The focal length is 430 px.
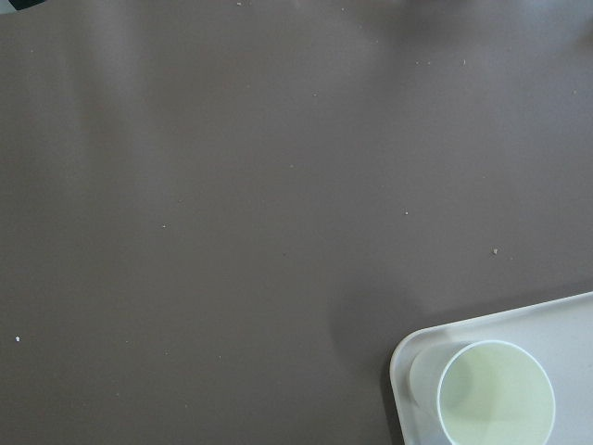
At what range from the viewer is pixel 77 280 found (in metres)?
0.34

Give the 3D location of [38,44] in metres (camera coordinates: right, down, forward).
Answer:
(-0.222, -0.155, 0.369)

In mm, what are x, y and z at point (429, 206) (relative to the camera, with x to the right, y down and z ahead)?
(115, -16, 374)

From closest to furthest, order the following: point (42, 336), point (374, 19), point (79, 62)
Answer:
point (42, 336)
point (79, 62)
point (374, 19)

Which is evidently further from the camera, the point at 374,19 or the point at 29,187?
the point at 374,19

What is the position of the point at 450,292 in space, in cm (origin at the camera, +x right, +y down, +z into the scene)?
(12.9, 5.7, 36.3)

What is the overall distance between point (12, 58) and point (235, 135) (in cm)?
20.1

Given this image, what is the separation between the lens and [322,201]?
0.37 meters

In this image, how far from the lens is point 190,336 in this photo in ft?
1.11

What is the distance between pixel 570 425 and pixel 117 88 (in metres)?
0.47

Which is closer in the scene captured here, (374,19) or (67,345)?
(67,345)

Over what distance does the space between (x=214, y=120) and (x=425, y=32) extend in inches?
8.38

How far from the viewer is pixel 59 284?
338 mm

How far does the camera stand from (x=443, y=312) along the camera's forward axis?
1.180 feet

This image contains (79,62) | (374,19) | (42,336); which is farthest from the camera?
(374,19)

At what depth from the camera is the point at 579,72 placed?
16.08 inches

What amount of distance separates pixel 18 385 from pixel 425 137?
38.6 centimetres

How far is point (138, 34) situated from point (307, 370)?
321mm

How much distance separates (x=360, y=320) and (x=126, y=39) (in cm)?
31.4

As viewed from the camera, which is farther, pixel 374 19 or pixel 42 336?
pixel 374 19

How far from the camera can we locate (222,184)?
0.36m

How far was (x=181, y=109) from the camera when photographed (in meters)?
0.37

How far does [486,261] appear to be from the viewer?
37.0 cm
